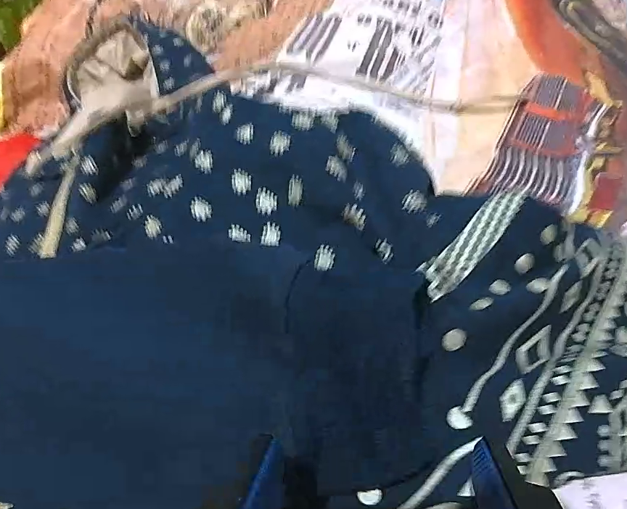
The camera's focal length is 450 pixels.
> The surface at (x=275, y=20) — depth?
Around 39.0 cm.
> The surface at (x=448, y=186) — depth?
Around 23.9 cm.
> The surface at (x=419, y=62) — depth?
Around 32.8 cm.
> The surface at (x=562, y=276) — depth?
Around 17.0 cm.
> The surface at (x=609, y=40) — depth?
Around 37.8 cm.
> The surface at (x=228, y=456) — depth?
Around 15.1 cm.
